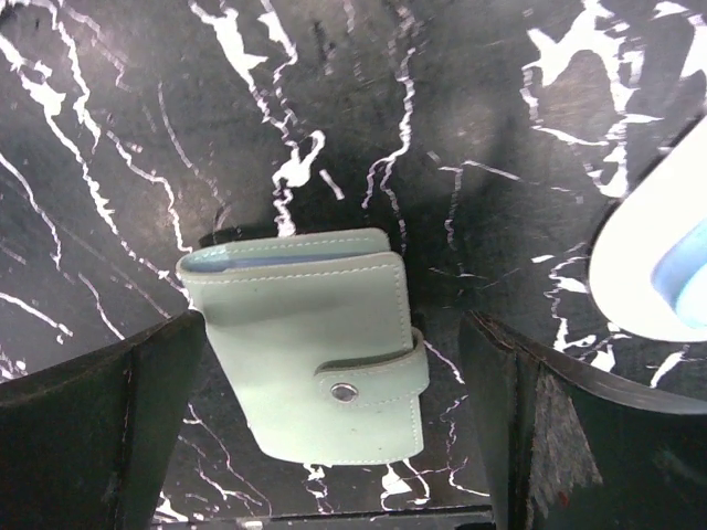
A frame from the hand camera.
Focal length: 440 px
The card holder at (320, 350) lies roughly 0.012 meters from the fingertips.
